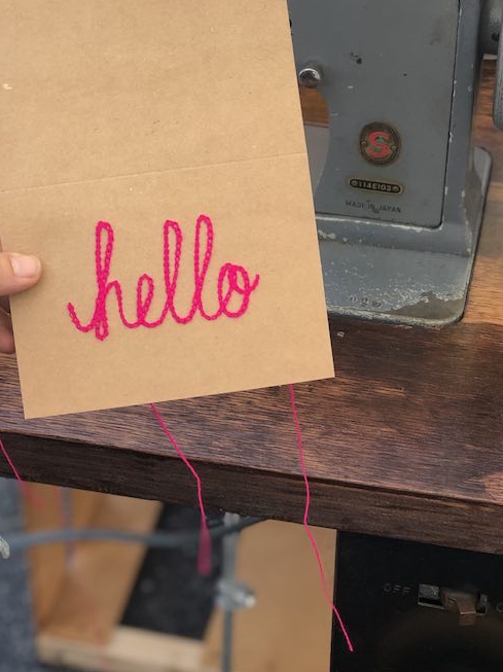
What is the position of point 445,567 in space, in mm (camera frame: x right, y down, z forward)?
(160, 190, 1087)

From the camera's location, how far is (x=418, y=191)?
1.21 m

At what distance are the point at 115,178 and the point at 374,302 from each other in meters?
0.36

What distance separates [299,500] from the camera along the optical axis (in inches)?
42.3

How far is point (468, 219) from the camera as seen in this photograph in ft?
4.07

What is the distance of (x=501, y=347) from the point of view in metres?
1.16

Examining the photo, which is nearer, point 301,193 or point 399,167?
point 301,193

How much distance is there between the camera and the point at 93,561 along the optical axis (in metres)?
2.20

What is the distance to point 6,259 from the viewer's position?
0.90 meters

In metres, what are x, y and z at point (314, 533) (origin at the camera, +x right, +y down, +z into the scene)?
(0.06, 0.20, 1.32)

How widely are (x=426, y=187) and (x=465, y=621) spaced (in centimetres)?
39

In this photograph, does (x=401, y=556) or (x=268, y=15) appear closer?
(x=268, y=15)

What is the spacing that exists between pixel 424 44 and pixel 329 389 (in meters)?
0.31

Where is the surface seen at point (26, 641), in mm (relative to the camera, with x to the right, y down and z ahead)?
(-376, 508, 2190)

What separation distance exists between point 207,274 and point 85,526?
4.39 feet

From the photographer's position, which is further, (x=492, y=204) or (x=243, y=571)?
(x=243, y=571)

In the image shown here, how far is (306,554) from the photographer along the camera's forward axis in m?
2.03

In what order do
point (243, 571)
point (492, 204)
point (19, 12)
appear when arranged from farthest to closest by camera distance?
point (243, 571)
point (492, 204)
point (19, 12)

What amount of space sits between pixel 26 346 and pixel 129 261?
0.31ft

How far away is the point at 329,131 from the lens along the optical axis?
1.20 m

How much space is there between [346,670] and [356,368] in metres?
0.26

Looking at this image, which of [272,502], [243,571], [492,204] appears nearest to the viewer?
[272,502]

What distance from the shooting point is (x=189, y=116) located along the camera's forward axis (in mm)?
913
